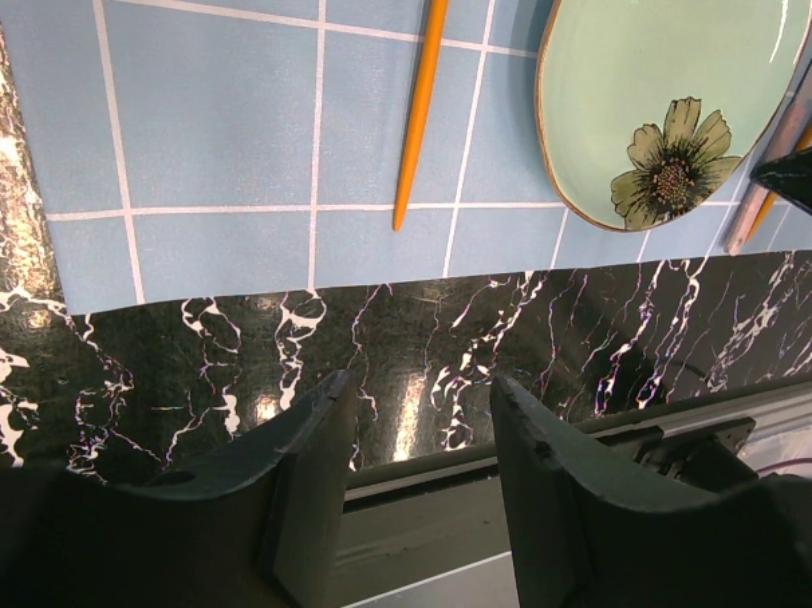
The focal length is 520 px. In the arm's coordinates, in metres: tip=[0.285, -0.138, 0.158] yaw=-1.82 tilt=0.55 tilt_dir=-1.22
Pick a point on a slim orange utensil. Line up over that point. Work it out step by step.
Slim orange utensil: pixel (424, 86)
Where the gripper would land: (294, 212)
Offset right in the image ≈ 0.067 m
Offset up in the image ≈ 0.056 m
Image right, in the arm's axes = (cos(yaw), sin(yaw)) = (cos(-1.82), sin(-1.82)) = (-0.247, -0.969)
Image up, in the arm's axes = (-sin(yaw), cos(yaw)) = (0.969, -0.247)
Move = offset right × image right + offset up × image up = 0.067 × (-0.247, -0.969) + 0.056 × (0.969, -0.247) = (0.038, -0.079) m
Goal = tip + move = (0.285, -0.138) + (0.038, -0.079) = (0.323, -0.217) m
Length of the move = √(0.038² + (-0.079)²) = 0.088 m
Lined up before the move (within 0.02 m)? 0.088 ≥ 0.02, so no
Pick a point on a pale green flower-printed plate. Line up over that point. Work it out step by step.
Pale green flower-printed plate: pixel (662, 83)
Where the gripper would land: (294, 212)
Offset right in the image ≈ 0.224 m
Offset up in the image ≈ 0.050 m
Image right, in the arm's axes = (cos(yaw), sin(yaw)) = (cos(-1.82), sin(-1.82)) = (-0.247, -0.969)
Image up, in the arm's axes = (-sin(yaw), cos(yaw)) = (0.969, -0.247)
Move = offset right × image right + offset up × image up = 0.224 × (-0.247, -0.969) + 0.050 × (0.969, -0.247) = (-0.007, -0.229) m
Goal = tip + move = (0.285, -0.138) + (-0.007, -0.229) = (0.278, -0.367) m
Length of the move = √((-0.007)² + (-0.229)²) = 0.229 m
Lined up before the move (within 0.02 m)? 0.229 ≥ 0.02, so no
